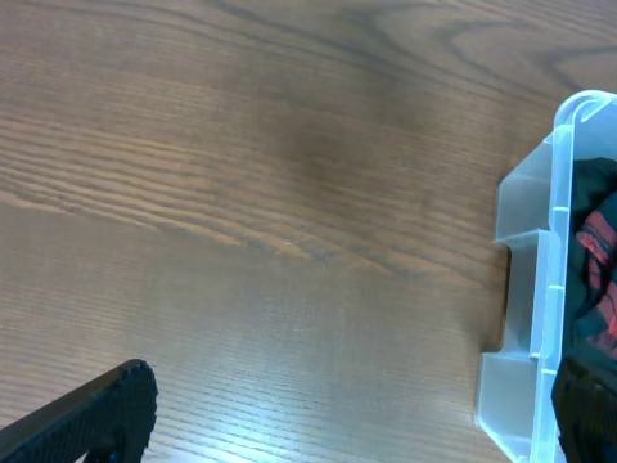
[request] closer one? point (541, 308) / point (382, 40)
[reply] point (541, 308)
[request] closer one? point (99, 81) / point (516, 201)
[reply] point (516, 201)
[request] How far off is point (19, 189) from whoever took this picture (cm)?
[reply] roughly 38.5 cm
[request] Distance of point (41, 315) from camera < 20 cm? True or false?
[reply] false
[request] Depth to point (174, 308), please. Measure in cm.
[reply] roughly 36.8 cm
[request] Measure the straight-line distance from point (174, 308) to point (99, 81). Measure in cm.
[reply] roughly 22.2 cm
